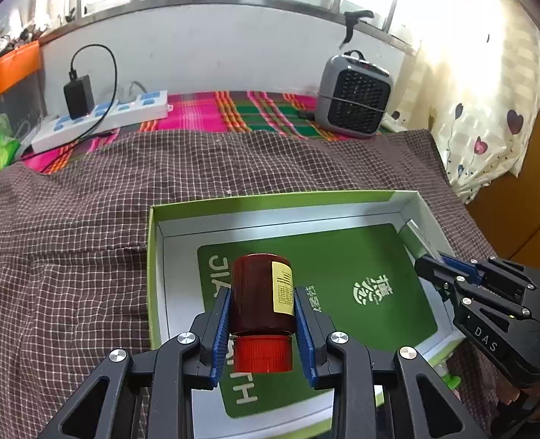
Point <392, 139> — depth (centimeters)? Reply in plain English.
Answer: Depth: 35.1 cm.
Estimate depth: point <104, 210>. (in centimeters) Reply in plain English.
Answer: The depth is 15.9 cm.
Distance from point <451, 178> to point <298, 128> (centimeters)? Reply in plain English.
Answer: Close to 38.8 cm.
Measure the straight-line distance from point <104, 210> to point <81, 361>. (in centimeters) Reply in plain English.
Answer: 12.2 cm
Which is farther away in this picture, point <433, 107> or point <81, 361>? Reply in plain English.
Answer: That would be point <433, 107>.
